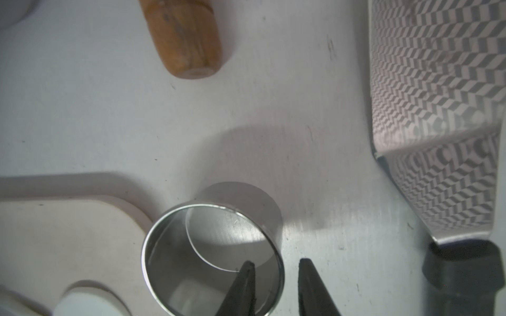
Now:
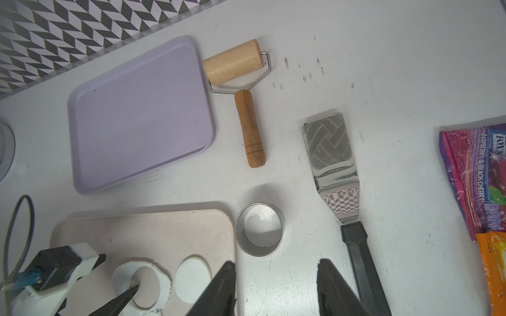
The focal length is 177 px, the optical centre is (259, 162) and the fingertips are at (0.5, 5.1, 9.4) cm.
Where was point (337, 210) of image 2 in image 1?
[423, 206]
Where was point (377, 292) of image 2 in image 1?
out of view
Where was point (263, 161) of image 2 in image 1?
[215, 54]
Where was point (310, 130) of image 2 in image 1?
out of view
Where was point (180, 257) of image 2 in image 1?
[57, 284]
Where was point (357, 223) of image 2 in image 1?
[484, 247]
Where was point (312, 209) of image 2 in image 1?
[353, 196]
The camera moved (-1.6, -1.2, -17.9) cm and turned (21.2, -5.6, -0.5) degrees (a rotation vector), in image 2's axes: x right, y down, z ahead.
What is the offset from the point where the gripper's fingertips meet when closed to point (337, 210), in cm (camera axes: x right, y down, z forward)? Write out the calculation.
Same point in image 1: (423, 206)
Lens distortion: small
Without the rotation = (423, 206) rotated by (-21.2, 5.6, 0.5) degrees = (498, 300)
Disparity in x = 498 - 337 = 161 px
Pixels from centre = 498 - 259 = 239 px
Depth = (focal length × move right - pixels from centre × move ahead) / disparity = (177 × (-1.6) - 239 × (-17.9)) / 161 = (-283.2 - (-4278.1)) / 161 = 3994.9 / 161 = 24.8 cm
Right of the camera ≈ 10.8 cm
Down from the camera ≈ 6.3 cm
Offset = (right, down, depth) - fingertips = (10.8, 6.3, 24.8) - (0.5, 5.1, 9.4) = (10.3, 1.2, 15.4) cm
Is that point where the fingertips would close? no
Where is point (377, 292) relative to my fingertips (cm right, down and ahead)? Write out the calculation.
Same point in image 1: out of view, so can't triangulate
Depth ≈ 21.9 cm
Right of the camera ≈ 14.5 cm
Down from the camera ≈ 15.0 cm
Offset = (right, down, depth) - fingertips = (14.5, 15.0, 21.9) - (0.5, 5.1, 9.4) = (14.0, 9.9, 12.5) cm
Is that point where the fingertips would close? no
